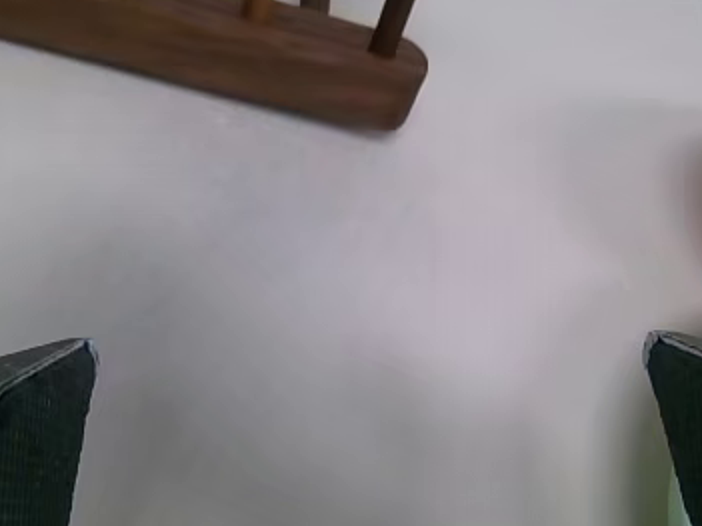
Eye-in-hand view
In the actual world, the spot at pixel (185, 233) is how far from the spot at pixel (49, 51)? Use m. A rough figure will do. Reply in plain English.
Straight-line distance, the spot at pixel (185, 233) to the spot at pixel (49, 51): 0.07 m.

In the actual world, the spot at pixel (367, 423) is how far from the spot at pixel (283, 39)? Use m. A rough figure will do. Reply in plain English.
Straight-line distance, the spot at pixel (367, 423) to the spot at pixel (283, 39): 0.11 m.

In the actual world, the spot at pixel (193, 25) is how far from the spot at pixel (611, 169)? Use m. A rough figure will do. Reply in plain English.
Straight-line distance, the spot at pixel (193, 25) to the spot at pixel (611, 169): 0.15 m.

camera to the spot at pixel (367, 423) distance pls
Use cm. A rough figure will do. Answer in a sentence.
The spot at pixel (367, 423) sits 18 cm from the camera.

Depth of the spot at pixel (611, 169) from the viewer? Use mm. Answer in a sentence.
The range from the camera to the spot at pixel (611, 169) is 275 mm.

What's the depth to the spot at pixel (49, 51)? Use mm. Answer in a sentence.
The distance between the lens and the spot at pixel (49, 51) is 223 mm.

